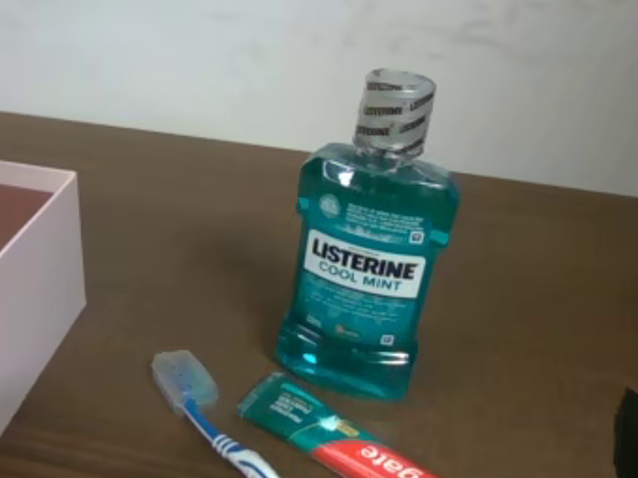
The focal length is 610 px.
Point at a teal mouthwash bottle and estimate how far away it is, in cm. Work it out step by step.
Pixel: (377, 194)
Edges: (300, 212), (443, 248)
Size in the image = √((443 - 300)² + (248 - 212)²) = 147 px
Actual size ≈ 7.0 cm
Distance = focal length × actual size / size in the image = 610 × 7.0 / 147 = 29.0 cm
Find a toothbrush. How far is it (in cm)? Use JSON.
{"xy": [179, 373], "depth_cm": 32.8}
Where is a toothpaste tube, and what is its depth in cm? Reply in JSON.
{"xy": [279, 407], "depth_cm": 31.2}
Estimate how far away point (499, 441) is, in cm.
32.0
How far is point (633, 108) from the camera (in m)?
0.578
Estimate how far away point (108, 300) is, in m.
0.392
